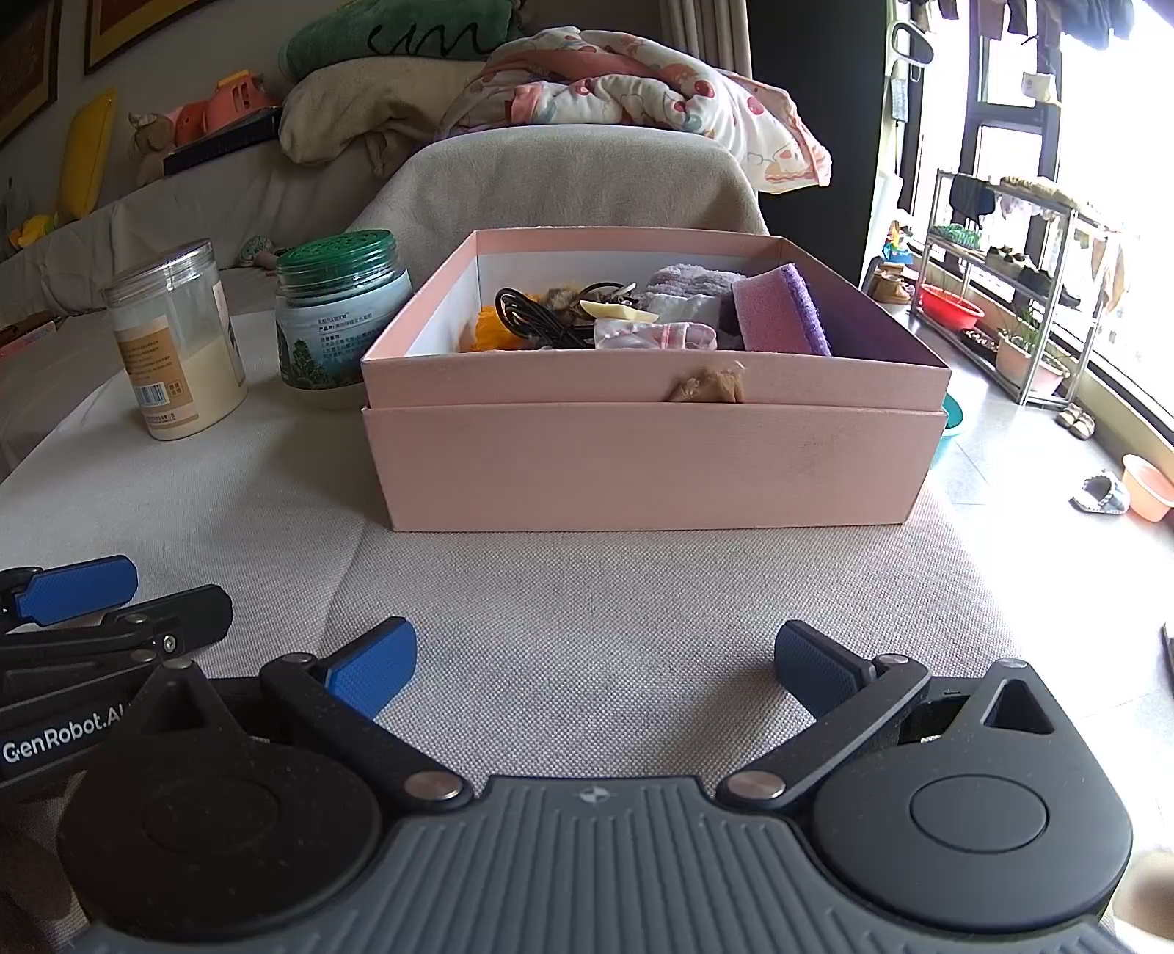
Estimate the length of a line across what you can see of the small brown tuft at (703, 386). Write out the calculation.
Real size ~ 2.0 cm
Opposite edges: (676, 386), (742, 386)
Size in pixels = 742 - 676 = 66 px
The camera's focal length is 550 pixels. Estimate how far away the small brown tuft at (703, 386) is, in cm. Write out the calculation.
Depth = focal length * real size / size in pixels = 550 * 2.0 / 66 = 16.7 cm
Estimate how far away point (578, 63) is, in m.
0.46
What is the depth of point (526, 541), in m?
0.19
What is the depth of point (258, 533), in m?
0.19
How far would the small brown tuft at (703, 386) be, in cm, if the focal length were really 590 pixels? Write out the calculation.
Depth = focal length * real size / size in pixels = 590 * 2.0 / 66 = 17.9 cm
